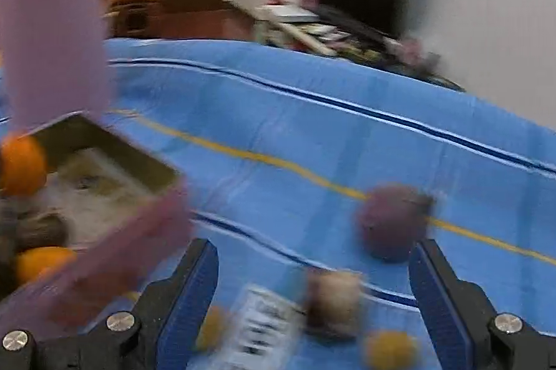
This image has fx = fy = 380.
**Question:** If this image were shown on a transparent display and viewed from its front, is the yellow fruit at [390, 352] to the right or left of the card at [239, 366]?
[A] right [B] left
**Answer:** [A] right

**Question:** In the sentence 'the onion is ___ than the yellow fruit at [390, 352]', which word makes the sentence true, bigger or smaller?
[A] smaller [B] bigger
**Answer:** [B] bigger

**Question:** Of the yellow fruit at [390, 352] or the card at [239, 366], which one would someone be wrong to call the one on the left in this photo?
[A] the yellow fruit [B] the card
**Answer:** [A] the yellow fruit

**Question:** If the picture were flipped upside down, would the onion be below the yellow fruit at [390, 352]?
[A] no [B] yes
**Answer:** [B] yes

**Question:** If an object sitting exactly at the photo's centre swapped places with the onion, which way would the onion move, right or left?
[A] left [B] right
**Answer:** [A] left

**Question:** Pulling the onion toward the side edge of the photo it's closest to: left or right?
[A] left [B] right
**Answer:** [B] right

